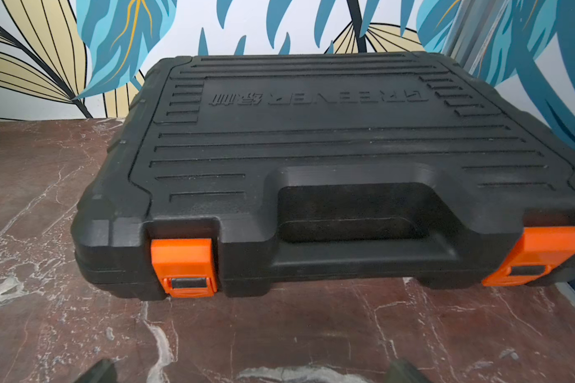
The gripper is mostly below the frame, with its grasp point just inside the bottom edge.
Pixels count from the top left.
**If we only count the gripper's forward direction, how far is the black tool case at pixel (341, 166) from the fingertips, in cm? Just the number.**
12.9

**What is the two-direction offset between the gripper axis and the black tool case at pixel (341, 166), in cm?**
right: 6.3 and up: 2.7

